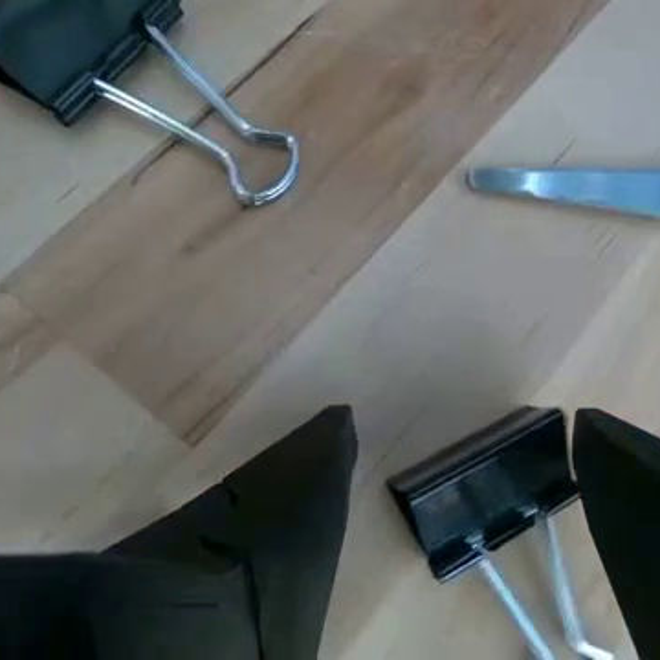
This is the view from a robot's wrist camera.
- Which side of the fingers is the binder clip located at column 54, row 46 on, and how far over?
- From here, 7.2cm left.
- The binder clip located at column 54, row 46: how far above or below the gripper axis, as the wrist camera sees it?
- Move 6.6cm up.
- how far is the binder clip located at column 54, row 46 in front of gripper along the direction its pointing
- The binder clip located at column 54, row 46 is 1.5cm ahead.
